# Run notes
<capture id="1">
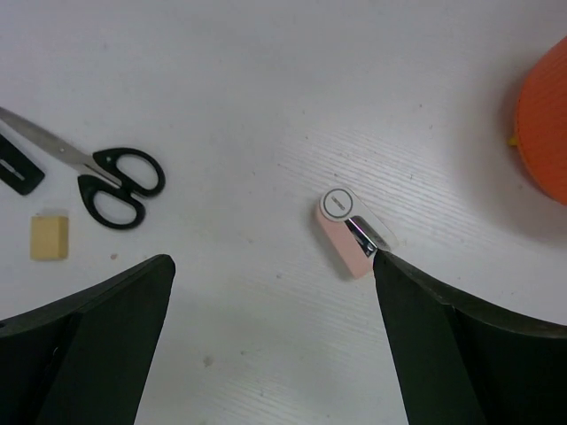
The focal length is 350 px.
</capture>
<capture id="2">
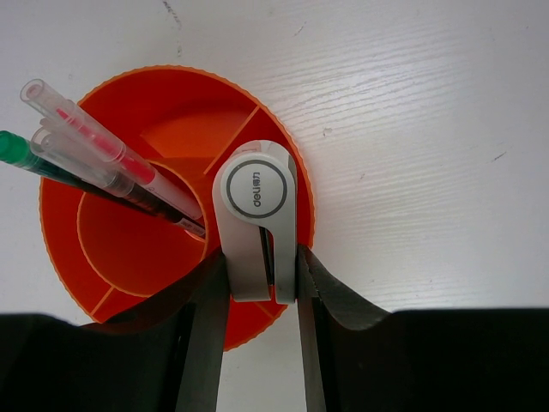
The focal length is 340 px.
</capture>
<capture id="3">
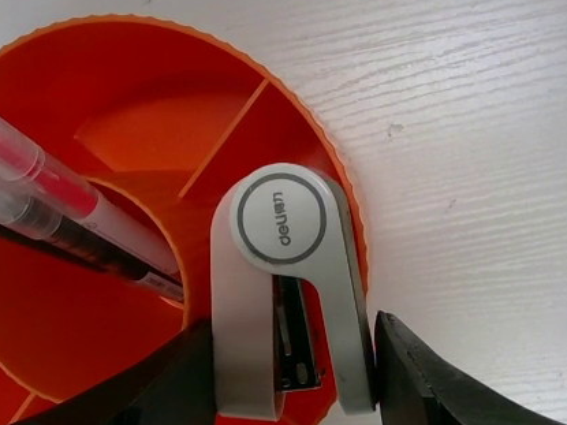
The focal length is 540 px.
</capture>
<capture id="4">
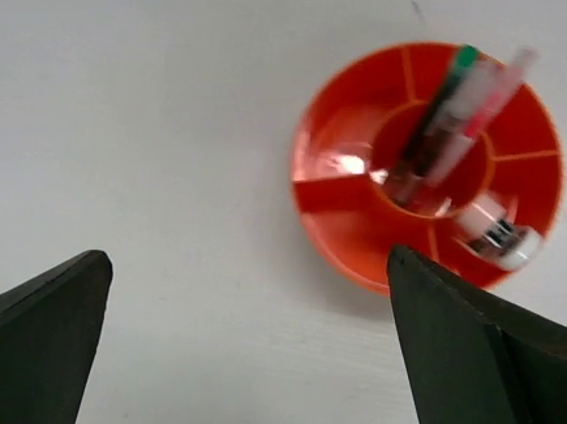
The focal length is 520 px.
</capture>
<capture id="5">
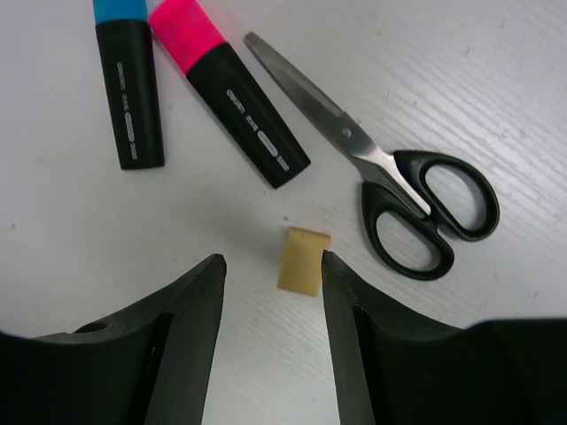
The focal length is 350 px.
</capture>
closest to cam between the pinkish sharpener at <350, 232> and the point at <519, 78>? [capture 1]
the pinkish sharpener at <350, 232>
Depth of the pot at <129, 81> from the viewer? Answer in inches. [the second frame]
6.5 in
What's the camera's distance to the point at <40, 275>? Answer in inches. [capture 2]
11.8 in
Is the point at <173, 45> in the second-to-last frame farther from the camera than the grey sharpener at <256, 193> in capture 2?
yes
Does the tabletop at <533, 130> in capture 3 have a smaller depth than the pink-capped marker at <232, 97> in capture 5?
no
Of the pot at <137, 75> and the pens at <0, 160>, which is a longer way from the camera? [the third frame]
the pot
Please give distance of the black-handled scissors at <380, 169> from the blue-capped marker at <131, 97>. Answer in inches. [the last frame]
5.1 in
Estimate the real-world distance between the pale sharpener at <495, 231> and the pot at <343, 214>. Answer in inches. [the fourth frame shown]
3.2 in
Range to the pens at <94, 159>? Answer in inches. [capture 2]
4.6 in
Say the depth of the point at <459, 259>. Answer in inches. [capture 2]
9.5 in
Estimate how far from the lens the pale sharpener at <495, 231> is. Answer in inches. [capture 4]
11.1 in
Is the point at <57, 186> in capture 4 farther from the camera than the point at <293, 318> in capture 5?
yes
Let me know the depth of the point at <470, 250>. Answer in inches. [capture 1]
10.7 in
